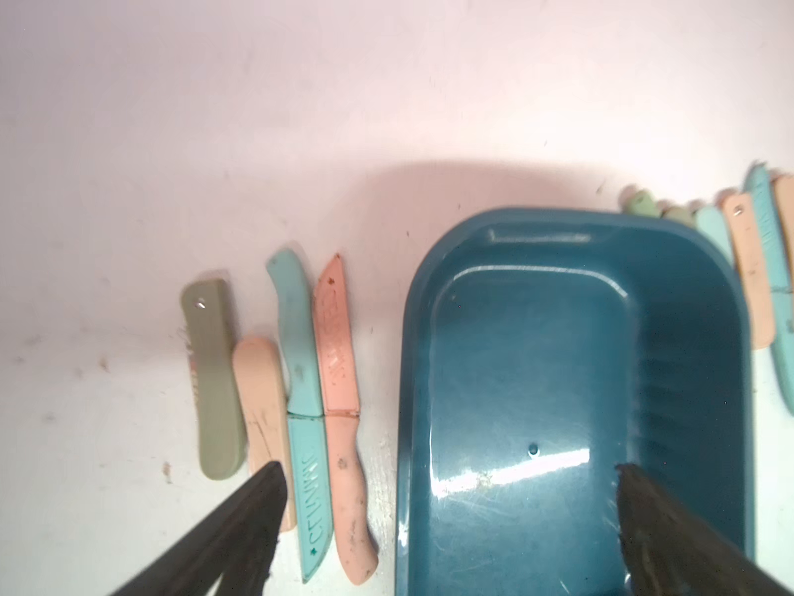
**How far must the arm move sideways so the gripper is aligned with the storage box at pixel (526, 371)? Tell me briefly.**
Should be 4.9 centimetres to the right.

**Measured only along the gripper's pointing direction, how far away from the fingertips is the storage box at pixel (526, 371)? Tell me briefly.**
9.8 centimetres from the fingertips.

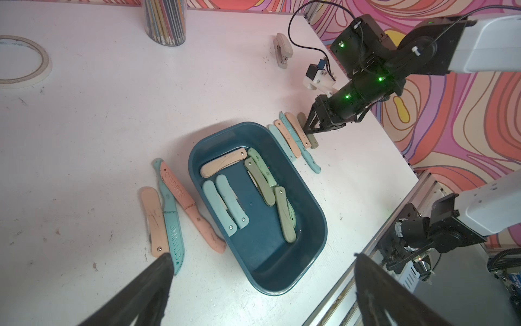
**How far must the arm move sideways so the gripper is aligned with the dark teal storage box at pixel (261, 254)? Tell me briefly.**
Should be 0.2 centimetres to the right.

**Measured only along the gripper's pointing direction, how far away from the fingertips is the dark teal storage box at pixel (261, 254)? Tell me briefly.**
14.7 centimetres from the fingertips.

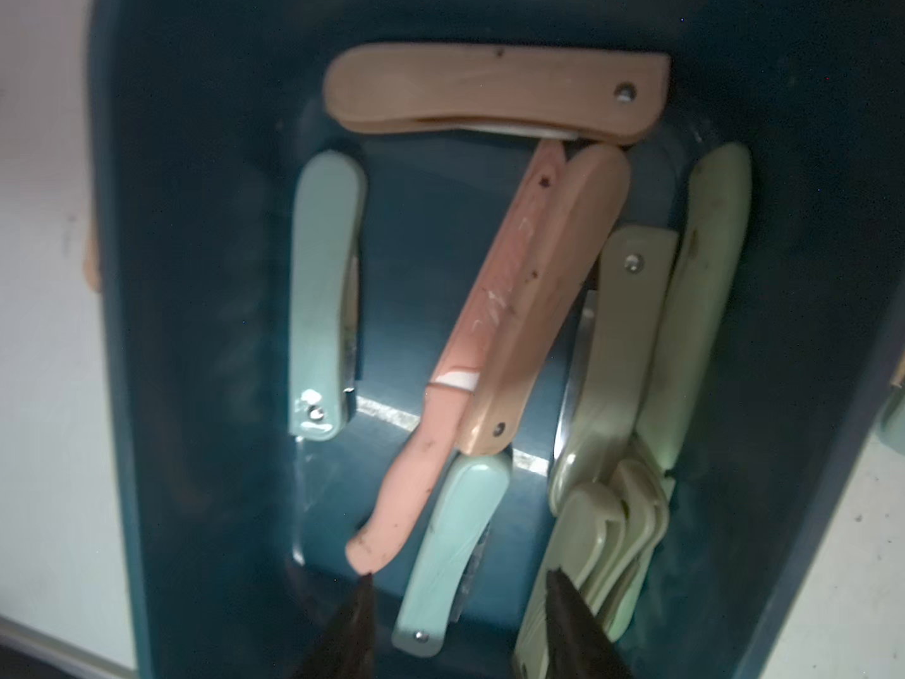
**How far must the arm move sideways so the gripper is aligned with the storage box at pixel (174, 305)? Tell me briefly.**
Should be 8.9 centimetres to the left.

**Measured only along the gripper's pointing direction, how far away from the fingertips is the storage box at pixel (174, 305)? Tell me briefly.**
5.7 centimetres from the fingertips.

